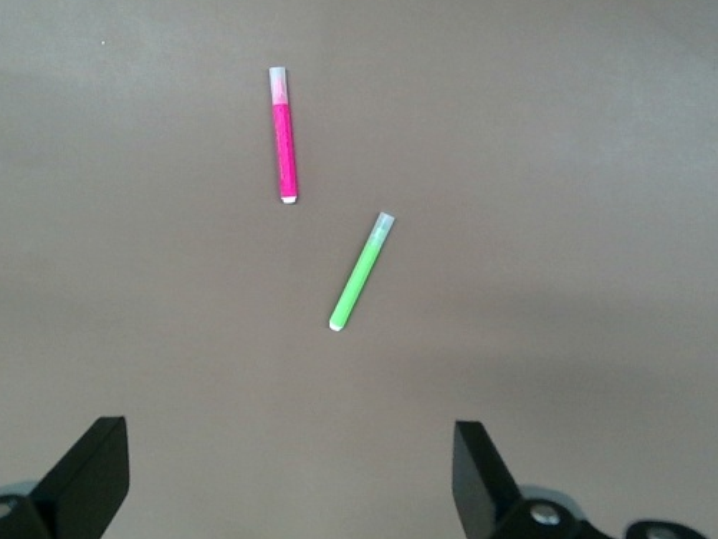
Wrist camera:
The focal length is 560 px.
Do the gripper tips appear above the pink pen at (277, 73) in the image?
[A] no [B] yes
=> A
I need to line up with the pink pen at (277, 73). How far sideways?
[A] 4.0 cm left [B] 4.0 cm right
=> A
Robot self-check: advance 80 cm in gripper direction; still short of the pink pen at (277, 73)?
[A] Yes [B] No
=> B
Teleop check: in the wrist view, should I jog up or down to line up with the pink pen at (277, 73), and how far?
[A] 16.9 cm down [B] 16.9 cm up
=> B
